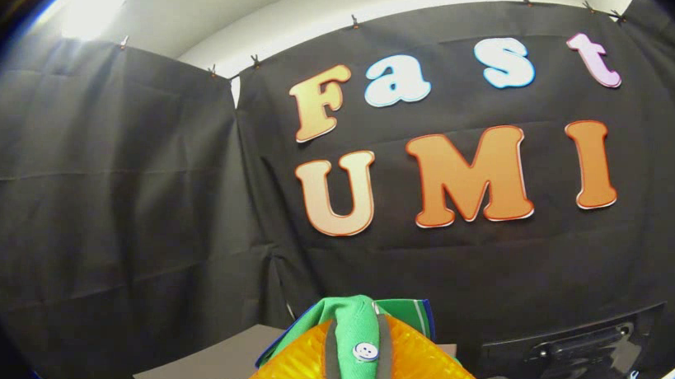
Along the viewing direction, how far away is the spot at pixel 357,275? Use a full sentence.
The spot at pixel 357,275 appears at a camera distance of 1000 millimetres.
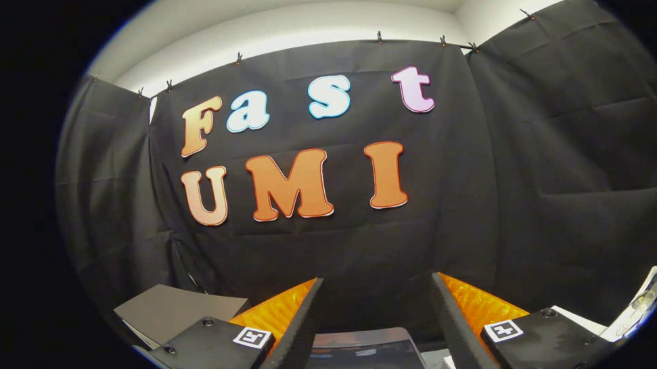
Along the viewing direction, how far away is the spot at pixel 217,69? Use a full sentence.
The spot at pixel 217,69 appears at a camera distance of 1113 millimetres.
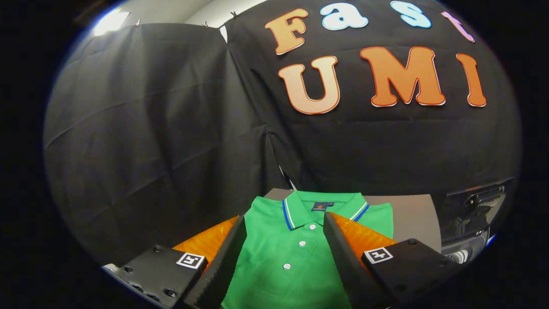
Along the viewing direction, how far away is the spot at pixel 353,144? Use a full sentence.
The spot at pixel 353,144 appears at a camera distance of 822 millimetres.
